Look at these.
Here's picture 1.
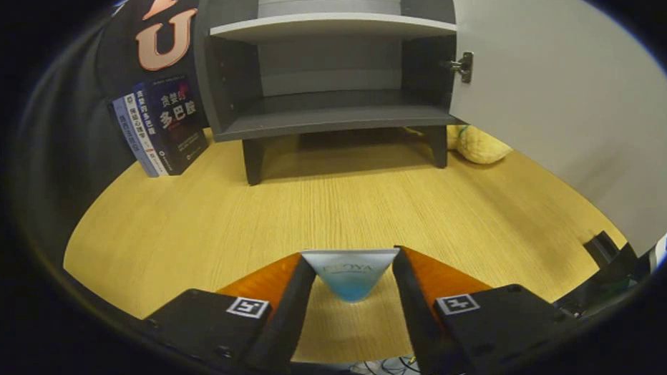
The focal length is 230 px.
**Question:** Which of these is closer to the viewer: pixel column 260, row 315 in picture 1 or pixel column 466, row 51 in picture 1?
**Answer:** pixel column 260, row 315 in picture 1

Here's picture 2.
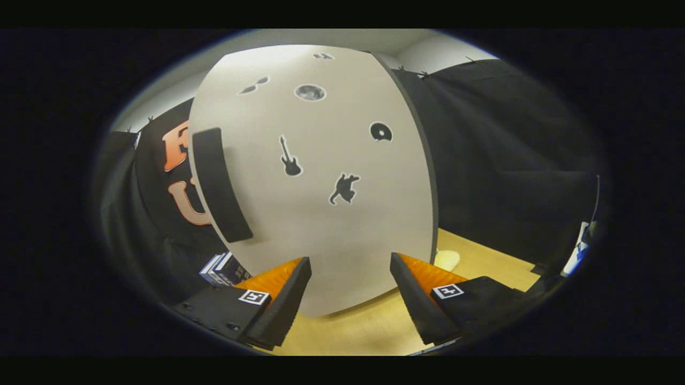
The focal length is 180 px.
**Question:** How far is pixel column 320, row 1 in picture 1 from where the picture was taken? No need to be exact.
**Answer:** approx. 40 cm

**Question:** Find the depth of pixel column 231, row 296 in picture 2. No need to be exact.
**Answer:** approx. 7 cm

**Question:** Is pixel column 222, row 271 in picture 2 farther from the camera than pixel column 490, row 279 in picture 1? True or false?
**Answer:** true

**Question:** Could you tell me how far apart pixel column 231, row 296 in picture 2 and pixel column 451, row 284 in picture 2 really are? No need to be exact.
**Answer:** approx. 13 cm

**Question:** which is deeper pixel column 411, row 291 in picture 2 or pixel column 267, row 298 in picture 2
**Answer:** pixel column 411, row 291 in picture 2

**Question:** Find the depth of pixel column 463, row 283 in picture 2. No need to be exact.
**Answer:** approx. 8 cm

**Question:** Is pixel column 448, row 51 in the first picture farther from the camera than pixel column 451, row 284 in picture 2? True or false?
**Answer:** true

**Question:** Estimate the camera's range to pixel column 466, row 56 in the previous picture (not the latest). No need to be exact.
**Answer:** approx. 27 cm

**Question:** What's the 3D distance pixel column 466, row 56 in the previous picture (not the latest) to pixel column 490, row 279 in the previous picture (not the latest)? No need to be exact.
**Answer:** approx. 37 cm

